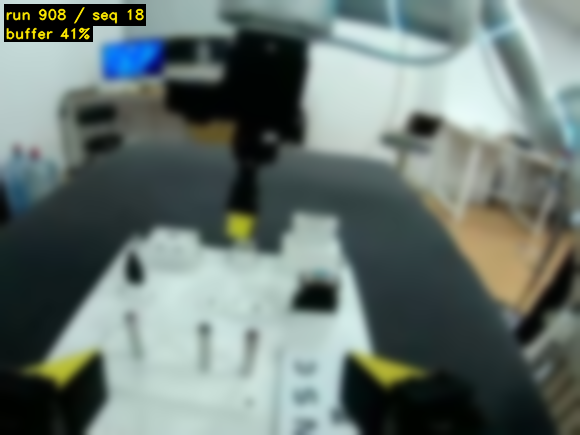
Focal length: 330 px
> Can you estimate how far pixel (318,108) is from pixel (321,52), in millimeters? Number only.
531
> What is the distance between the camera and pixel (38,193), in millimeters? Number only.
1519
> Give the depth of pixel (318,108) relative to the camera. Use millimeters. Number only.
2899
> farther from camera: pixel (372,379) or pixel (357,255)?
pixel (357,255)
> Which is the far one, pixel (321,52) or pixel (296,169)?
pixel (321,52)
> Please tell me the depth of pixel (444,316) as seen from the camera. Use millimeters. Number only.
304
